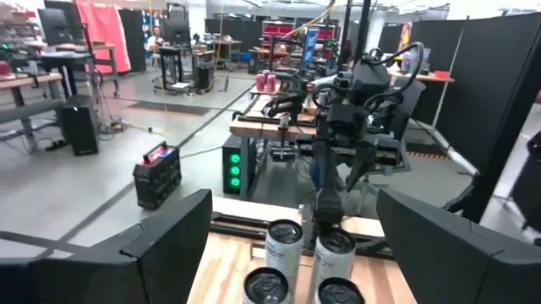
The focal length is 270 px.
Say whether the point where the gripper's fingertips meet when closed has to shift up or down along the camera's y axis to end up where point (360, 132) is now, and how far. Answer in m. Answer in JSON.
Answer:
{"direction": "up", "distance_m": 0.057}

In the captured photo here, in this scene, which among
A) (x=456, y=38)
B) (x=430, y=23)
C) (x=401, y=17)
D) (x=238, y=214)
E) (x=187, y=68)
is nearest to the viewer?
(x=238, y=214)

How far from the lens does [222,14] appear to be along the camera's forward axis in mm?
5562

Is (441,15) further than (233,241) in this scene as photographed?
Yes

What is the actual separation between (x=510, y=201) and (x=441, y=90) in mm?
2252

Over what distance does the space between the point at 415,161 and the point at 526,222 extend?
1.32 meters

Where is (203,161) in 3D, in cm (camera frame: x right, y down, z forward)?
(-77.9, 8.4, 309.8)

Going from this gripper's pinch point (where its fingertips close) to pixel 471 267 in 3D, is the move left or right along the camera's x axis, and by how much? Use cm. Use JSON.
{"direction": "right", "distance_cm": 3.7}

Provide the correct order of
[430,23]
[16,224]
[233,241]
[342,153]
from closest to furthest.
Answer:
[342,153] < [233,241] < [16,224] < [430,23]

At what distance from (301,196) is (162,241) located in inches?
87.60

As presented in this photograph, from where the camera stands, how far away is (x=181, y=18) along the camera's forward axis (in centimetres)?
517.5

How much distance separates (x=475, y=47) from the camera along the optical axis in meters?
3.54

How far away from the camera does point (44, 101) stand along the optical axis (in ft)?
10.23

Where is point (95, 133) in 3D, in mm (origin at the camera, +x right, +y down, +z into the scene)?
(-2058, -237, 3155)

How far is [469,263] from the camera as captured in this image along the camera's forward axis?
2.51 inches

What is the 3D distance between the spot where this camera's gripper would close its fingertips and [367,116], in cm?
38.5

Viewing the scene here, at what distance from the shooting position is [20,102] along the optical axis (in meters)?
2.97

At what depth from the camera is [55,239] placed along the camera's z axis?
193.0 cm

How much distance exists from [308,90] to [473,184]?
141.2 centimetres

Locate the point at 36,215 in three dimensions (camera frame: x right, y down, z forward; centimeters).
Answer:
(-186.5, 48.8, 214.5)

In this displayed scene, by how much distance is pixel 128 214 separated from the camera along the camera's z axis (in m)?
2.21

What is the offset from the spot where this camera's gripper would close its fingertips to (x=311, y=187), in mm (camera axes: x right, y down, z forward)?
(330, 265, 2268)

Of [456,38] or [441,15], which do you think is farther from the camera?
[441,15]

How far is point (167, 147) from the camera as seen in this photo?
251.1 centimetres

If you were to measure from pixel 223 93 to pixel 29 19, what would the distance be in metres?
3.23

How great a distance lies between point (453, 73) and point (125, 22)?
5.94m

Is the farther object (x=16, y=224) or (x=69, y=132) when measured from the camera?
(x=69, y=132)
